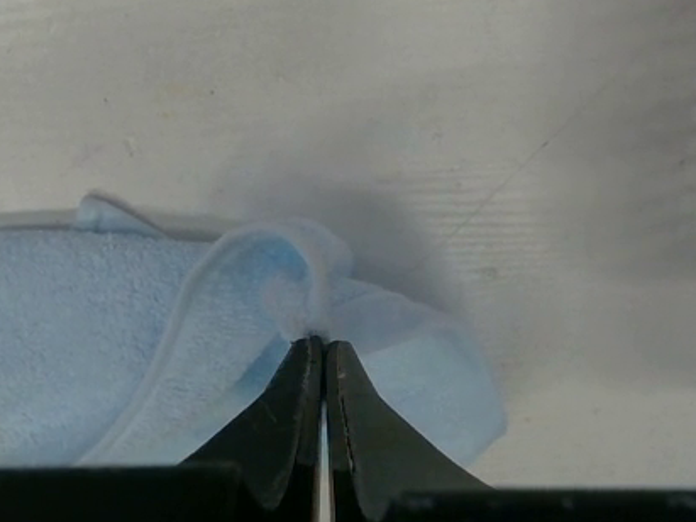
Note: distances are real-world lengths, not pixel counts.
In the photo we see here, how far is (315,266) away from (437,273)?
0.156 feet

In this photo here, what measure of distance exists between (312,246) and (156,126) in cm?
6.6

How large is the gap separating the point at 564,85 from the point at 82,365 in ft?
0.648

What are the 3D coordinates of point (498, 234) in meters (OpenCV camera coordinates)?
(0.053, -0.009, 0.239)

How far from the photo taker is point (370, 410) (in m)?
0.102

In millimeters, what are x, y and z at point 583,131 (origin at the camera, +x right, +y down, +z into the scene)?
(79, -44, 227)

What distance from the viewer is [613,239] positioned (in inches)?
9.51

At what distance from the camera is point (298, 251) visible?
22.6cm

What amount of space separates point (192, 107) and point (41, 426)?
138 mm

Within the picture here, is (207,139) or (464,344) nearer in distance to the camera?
(207,139)

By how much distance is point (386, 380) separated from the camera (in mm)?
244

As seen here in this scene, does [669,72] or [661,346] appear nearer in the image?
[669,72]

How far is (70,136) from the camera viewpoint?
0.221 meters

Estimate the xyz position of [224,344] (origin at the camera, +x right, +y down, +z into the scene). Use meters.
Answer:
(-0.045, 0.030, 0.240)

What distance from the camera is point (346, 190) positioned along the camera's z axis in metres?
0.231

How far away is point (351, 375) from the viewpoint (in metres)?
0.121

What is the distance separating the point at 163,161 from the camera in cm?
22.5

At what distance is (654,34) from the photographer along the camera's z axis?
0.216m

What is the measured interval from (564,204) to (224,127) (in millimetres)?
120

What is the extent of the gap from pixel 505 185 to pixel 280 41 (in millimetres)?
90
